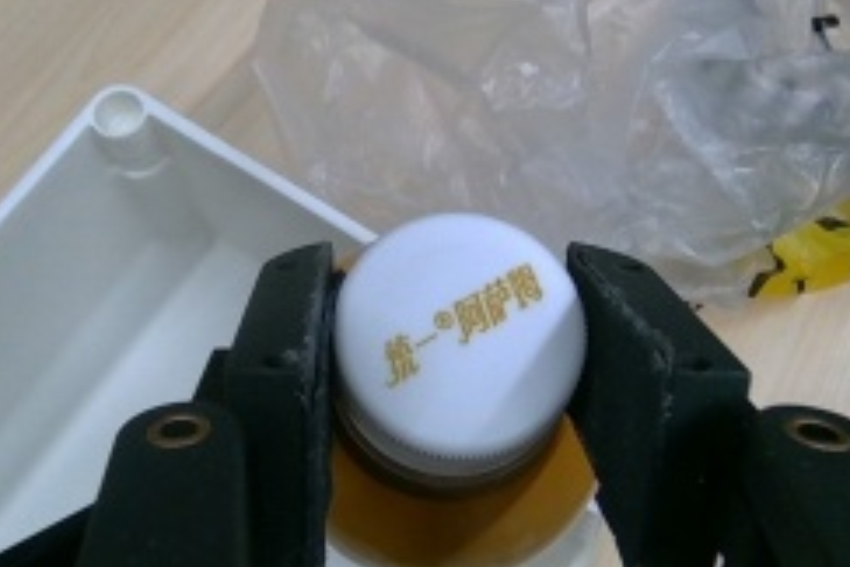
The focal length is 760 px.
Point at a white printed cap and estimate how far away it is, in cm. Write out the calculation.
Pixel: (459, 323)
Opposite edges: (459, 215), (459, 481)
Size in pixels = 481 - 215 = 266 px
Actual size ≈ 3.3 cm
Depth = focal length · actual size / size in pixels = 760 · 3.3 / 266 = 9.4 cm
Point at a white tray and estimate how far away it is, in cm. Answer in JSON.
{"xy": [57, 334], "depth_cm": 28.4}
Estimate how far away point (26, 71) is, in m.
0.34
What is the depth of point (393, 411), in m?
0.09
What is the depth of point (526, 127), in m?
0.21
